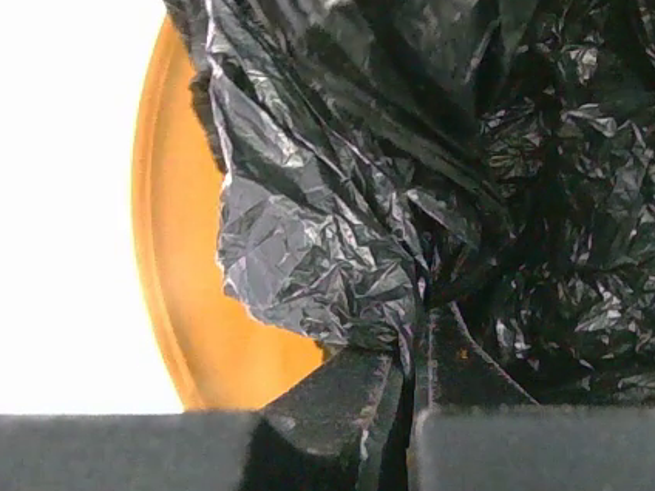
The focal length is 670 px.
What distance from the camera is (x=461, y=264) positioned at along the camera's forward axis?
12.3 centimetres

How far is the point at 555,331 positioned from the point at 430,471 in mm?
110

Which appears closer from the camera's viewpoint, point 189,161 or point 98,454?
point 98,454

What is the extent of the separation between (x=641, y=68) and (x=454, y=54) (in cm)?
5.2

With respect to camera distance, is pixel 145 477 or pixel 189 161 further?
pixel 189 161

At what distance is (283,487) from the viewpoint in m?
0.041

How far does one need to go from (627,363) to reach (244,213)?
0.082 meters

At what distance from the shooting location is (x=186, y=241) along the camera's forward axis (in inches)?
7.15

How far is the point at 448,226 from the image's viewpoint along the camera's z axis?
0.117 meters

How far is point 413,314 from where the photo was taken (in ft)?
0.374

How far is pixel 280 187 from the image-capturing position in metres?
0.116

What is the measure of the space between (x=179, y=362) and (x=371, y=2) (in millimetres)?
112

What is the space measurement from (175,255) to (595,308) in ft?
0.346

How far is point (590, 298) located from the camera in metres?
0.131

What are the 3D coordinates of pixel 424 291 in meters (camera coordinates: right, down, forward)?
(0.017, 0.008, 0.117)

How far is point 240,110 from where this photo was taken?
0.116 metres

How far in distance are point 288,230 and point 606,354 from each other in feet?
0.230

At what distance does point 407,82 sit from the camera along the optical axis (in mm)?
106

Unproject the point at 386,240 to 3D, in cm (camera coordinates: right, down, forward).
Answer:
(1.0, -0.1, 11.3)

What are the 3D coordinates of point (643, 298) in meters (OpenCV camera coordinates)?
(0.064, 0.011, 0.128)
